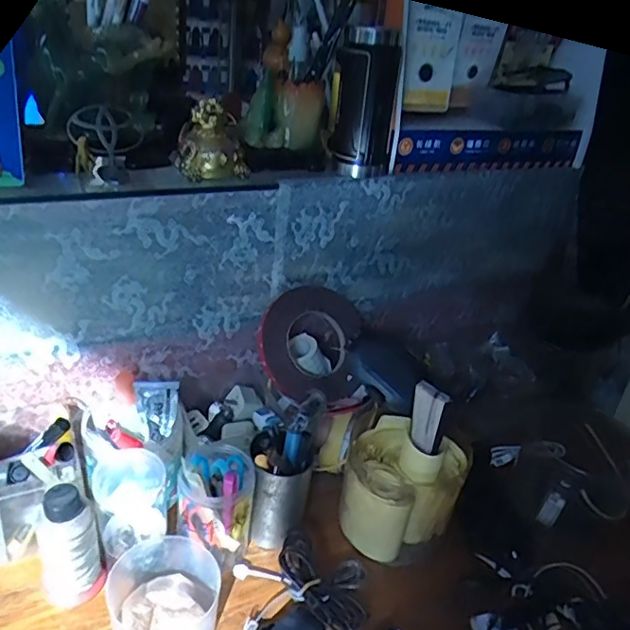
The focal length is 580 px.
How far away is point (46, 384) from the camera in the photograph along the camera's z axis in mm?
607

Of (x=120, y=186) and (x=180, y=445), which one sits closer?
(x=120, y=186)

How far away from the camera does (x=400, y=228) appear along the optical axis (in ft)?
2.349

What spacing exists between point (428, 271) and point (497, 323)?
164 mm

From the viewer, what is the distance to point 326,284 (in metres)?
0.712

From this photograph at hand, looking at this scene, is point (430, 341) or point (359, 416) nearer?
point (359, 416)

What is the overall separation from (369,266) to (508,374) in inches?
9.28

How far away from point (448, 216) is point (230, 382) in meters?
0.352

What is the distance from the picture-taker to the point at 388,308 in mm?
772

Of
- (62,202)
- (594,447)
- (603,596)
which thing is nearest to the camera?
(62,202)

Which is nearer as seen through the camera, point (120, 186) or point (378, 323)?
point (120, 186)

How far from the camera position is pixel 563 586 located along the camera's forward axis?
1.978 feet

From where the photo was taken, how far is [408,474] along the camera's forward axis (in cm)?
60.5

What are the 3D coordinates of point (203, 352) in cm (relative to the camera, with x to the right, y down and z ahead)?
(-13.0, 4.4, 67.5)

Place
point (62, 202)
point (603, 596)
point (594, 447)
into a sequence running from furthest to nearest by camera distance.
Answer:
1. point (594, 447)
2. point (603, 596)
3. point (62, 202)

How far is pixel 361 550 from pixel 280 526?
96 mm

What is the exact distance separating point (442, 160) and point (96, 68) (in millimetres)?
407

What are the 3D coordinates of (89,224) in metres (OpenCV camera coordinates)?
(-0.215, -0.086, 0.550)

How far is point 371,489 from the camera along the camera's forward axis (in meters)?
0.584

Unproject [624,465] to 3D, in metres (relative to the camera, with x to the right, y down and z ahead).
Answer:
(0.416, 0.202, 0.775)

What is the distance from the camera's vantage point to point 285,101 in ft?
2.105

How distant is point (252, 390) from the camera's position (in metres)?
0.682

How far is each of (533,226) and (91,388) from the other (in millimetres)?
642
